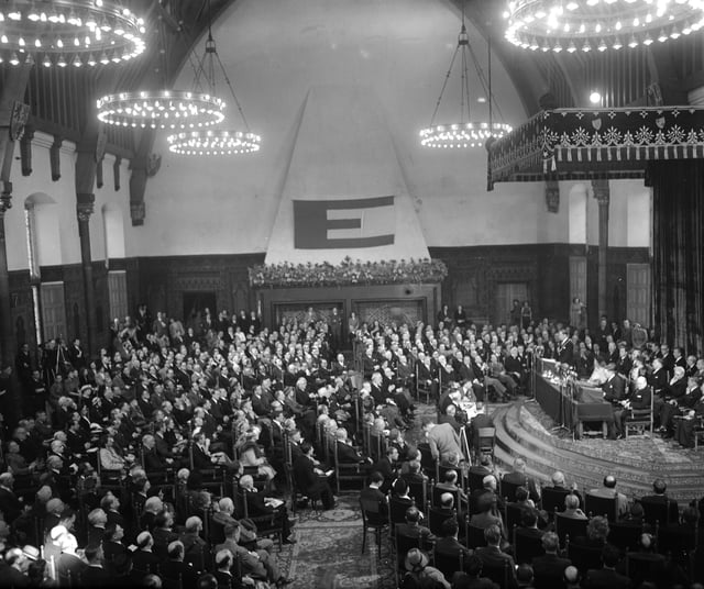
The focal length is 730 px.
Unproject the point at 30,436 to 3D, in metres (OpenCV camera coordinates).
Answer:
(-5.22, 2.31, 11.90)

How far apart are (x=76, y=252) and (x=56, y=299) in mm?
1763

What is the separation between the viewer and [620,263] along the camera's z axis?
21.0 meters

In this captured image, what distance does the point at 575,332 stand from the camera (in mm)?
20266

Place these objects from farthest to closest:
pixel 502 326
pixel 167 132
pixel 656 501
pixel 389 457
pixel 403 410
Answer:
pixel 167 132, pixel 502 326, pixel 403 410, pixel 389 457, pixel 656 501

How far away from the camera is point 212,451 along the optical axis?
1238 centimetres

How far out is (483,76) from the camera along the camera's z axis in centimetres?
2639

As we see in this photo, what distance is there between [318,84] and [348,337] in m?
9.15

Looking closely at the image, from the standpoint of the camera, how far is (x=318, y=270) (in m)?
25.6

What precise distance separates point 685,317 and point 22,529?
12.9 meters

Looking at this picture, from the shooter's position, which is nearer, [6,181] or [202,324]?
[6,181]

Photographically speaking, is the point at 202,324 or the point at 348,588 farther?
the point at 202,324

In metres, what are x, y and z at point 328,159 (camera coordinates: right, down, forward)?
(-0.85, -4.85, 26.39)

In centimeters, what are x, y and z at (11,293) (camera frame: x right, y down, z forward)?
(-804, -1, 1731)

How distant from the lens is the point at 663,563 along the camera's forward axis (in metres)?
6.18

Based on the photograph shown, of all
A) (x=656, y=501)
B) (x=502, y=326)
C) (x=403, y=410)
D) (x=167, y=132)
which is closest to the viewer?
(x=656, y=501)

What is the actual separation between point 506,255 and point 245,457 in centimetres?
1809

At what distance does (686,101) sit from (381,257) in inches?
500

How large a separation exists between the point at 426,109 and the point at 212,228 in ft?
29.5

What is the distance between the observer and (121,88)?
21531mm

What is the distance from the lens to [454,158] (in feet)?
88.6

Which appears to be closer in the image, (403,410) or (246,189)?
(403,410)

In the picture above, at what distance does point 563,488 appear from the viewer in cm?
874
